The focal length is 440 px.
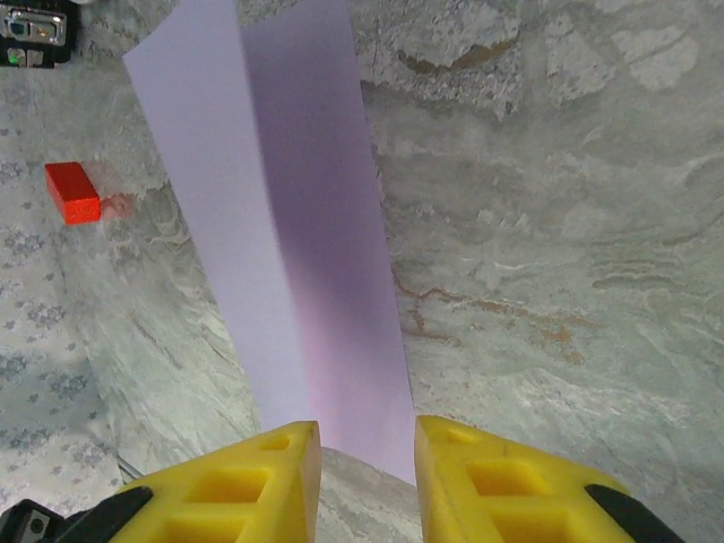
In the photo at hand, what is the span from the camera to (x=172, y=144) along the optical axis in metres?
0.274

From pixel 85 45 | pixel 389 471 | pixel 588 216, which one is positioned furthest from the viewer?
pixel 85 45

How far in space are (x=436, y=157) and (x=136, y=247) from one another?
1.060ft

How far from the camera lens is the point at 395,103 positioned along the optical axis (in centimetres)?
14.5

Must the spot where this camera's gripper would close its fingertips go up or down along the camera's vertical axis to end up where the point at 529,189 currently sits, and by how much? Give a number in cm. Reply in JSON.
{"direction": "up", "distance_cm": 5.8}

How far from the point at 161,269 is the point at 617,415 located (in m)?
0.325

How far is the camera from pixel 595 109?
104mm

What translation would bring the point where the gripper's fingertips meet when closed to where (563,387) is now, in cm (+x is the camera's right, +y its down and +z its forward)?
(5.7, -0.2, 3.3)

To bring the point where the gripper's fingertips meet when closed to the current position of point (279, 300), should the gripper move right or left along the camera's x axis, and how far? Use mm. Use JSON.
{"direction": "left", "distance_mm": 44}

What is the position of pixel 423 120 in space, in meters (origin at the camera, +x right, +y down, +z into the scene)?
(0.019, -0.048, 0.139)

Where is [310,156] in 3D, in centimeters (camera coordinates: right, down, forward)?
(-2.2, -4.8, 18.2)

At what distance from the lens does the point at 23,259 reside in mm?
670

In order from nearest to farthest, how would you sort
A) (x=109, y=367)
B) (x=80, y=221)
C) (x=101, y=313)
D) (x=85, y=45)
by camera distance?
(x=85, y=45), (x=80, y=221), (x=101, y=313), (x=109, y=367)

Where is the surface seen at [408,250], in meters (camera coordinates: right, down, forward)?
(0.016, -0.008, 0.156)

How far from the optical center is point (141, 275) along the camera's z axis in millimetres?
384

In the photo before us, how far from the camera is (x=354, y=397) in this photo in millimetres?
201

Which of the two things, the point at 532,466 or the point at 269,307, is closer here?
the point at 532,466

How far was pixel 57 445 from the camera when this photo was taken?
0.667 m

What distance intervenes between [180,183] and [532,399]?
0.242 m

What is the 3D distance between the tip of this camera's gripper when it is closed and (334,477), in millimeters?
158

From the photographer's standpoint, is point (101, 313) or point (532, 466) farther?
point (101, 313)

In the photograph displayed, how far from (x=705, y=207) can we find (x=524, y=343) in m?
0.058

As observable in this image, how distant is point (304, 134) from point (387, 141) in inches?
1.79

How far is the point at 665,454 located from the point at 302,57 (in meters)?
0.175

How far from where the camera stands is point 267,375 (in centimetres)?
25.8

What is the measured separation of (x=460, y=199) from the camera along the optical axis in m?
0.136

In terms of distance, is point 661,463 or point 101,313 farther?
point 101,313
